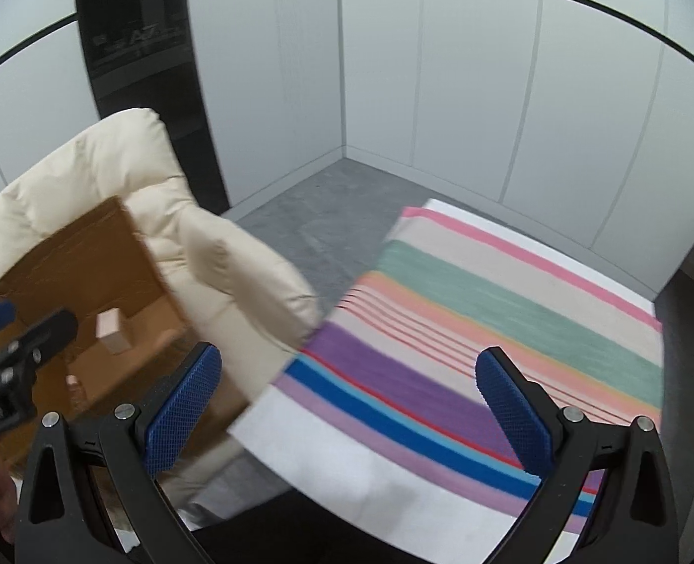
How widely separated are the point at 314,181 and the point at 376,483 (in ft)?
4.648

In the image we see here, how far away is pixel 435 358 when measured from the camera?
369mm

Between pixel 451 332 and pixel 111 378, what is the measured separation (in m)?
0.526

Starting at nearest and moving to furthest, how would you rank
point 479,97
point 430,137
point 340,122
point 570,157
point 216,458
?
point 216,458, point 570,157, point 479,97, point 430,137, point 340,122

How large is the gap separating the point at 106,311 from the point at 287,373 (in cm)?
35.1

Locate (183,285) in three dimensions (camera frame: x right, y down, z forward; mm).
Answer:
(-297, 10, 503)

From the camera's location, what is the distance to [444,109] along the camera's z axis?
109.1cm

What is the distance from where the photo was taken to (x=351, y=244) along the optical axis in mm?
1180

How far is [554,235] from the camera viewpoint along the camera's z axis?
3.615 ft

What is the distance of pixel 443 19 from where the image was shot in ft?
2.637

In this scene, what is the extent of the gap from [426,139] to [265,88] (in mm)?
741

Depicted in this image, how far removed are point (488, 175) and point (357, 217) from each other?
1.997 feet

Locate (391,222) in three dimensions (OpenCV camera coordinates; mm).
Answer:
(189, -250, 1258)

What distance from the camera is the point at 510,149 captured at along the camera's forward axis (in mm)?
1013

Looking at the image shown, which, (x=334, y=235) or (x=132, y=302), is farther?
(x=334, y=235)

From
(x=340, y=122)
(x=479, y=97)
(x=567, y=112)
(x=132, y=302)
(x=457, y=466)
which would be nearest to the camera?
(x=457, y=466)

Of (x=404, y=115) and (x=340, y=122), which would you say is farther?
(x=340, y=122)

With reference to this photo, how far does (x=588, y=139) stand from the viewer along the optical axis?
0.756 m

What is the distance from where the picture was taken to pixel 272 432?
1.024ft

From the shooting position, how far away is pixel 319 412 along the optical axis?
1.077 feet

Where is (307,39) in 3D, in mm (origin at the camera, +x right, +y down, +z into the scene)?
(-175, -1040, 1007)

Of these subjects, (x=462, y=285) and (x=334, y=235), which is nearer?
(x=462, y=285)

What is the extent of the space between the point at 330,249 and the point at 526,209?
33.76 inches
